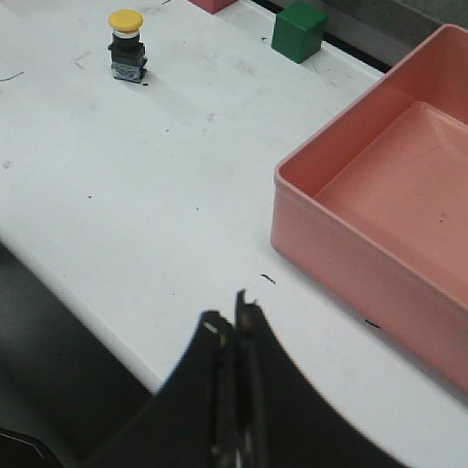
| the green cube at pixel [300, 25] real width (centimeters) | 6.8 |
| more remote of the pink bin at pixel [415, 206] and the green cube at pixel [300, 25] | green cube |
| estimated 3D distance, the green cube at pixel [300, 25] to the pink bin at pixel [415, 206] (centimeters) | 26.6 |
